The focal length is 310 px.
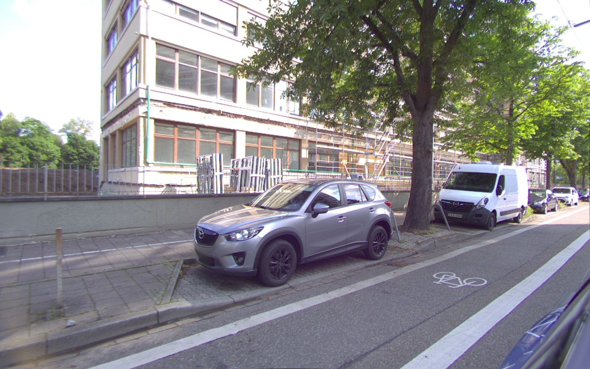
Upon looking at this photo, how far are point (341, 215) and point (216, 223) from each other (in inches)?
92.0

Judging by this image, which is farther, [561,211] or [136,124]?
[561,211]

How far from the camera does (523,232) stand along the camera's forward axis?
34.1ft

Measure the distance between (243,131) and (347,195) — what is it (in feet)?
49.5

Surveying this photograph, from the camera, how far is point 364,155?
29273 millimetres

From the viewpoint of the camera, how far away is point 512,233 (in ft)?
32.7

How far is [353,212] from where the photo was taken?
19.1ft

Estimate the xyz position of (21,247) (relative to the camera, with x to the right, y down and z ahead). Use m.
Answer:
(-5.48, 1.30, 6.21)

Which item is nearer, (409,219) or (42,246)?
(42,246)

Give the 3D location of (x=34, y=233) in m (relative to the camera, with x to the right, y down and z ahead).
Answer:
(-5.51, 1.08, 6.55)

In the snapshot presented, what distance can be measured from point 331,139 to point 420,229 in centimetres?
1766

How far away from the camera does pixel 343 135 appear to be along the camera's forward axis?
24438mm

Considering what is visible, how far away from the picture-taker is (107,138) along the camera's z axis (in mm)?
22856

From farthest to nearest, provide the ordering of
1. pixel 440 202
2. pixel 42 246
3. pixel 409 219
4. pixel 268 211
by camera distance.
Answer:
pixel 440 202 > pixel 409 219 > pixel 42 246 > pixel 268 211

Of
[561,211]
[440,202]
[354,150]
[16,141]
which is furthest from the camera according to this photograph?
[16,141]

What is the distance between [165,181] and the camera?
677 inches

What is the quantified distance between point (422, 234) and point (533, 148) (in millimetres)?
19326

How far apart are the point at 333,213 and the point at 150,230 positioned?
5.20 meters

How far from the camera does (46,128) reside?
6981 cm

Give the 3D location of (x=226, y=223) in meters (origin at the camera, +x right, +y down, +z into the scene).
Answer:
(-0.95, 0.60, 4.52)

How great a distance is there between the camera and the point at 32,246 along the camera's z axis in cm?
631

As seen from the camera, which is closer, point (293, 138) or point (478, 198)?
point (478, 198)

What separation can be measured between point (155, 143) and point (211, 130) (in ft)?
18.6
